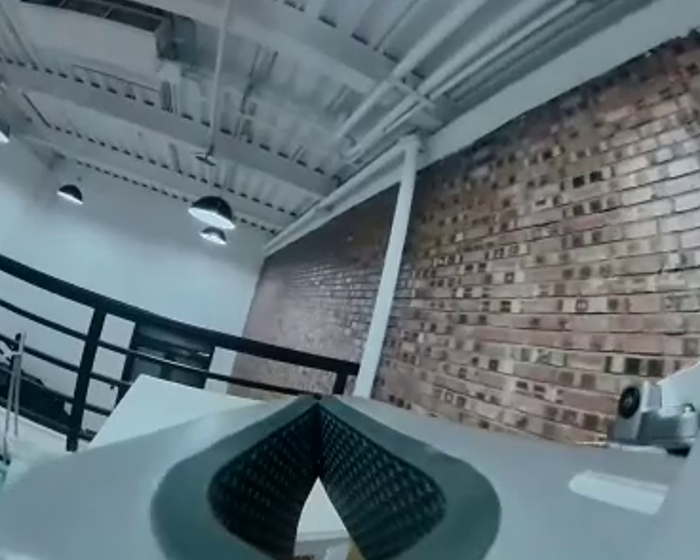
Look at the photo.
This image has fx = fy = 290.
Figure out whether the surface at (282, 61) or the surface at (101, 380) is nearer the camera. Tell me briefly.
Closer: the surface at (101, 380)
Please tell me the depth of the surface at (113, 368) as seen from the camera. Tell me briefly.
Close to 5.08 meters.
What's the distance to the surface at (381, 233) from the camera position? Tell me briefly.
It's 2.28 meters away.
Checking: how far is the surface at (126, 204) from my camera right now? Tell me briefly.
Roughly 5.02 meters from the viewpoint.
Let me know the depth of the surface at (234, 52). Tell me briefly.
Looks like 1.82 meters.
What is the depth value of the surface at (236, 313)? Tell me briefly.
Somewhere near 6.15 meters.
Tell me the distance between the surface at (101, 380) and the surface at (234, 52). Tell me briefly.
Around 2.53 meters.
